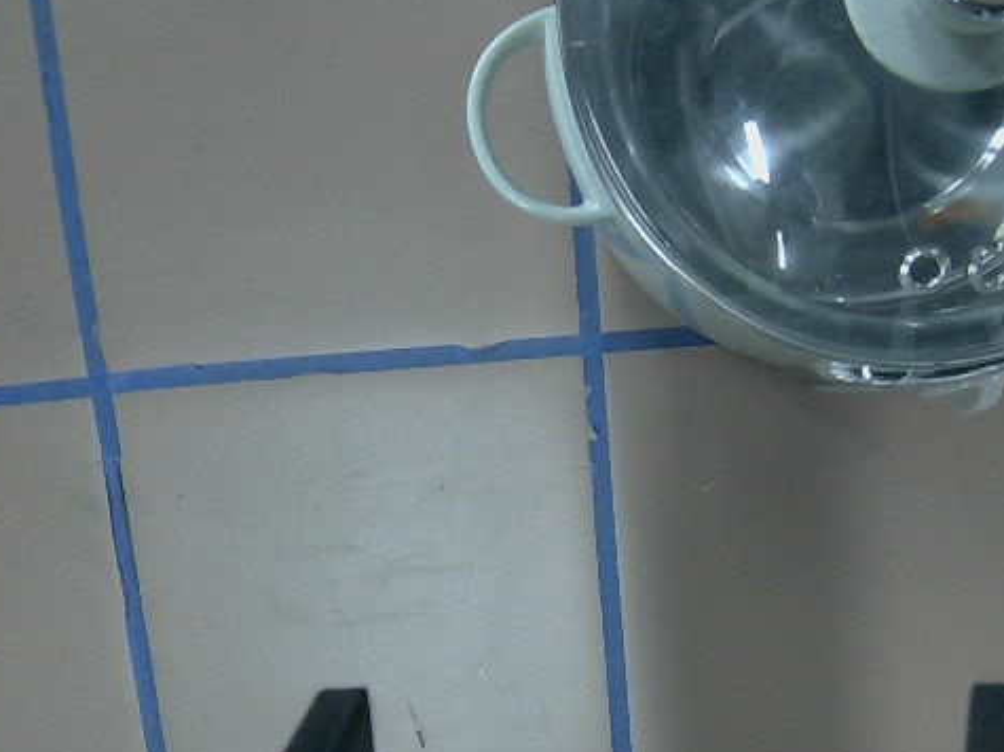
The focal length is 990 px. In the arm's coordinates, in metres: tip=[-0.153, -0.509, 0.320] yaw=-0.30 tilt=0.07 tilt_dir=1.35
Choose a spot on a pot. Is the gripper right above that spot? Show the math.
Pot: at (878, 176)
Spot straight below the gripper: (639, 461)
Error right in the picture ≈ 0.098 m
Error up in the picture ≈ 0.122 m
Picture right, in the arm's axes = (cos(yaw), sin(yaw)) = (cos(-0.30), sin(-0.30)) = (0.955, -0.296)
Picture up, in the arm's axes = (-sin(yaw), cos(yaw)) = (0.296, 0.955)
Move = error right * picture right + error up * picture up = 0.098 * (0.955, -0.296) + 0.122 * (0.296, 0.955) = (0.130, 0.088) m
Goal = tip + move = (-0.153, -0.509) + (0.130, 0.088) = (-0.023, -0.421) m
Distance to move = sqrt(0.130^2 + 0.088^2) = 0.157 m
Lined up (within 0.02 m)? 0.157 >= 0.02, so no
